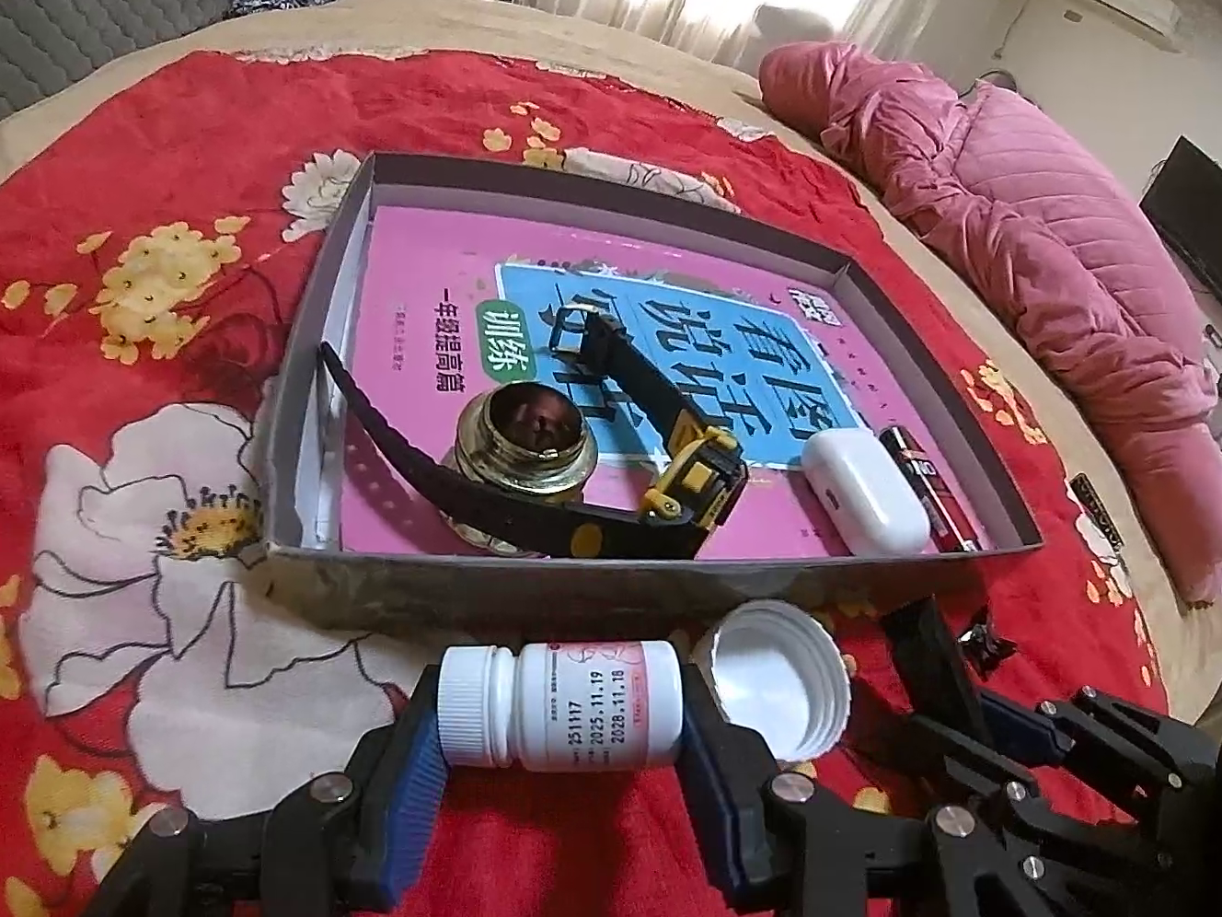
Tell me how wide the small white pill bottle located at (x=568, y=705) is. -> Around 1 inch
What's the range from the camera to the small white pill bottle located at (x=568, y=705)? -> Around 4 inches
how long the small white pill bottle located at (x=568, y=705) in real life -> Around 2 inches
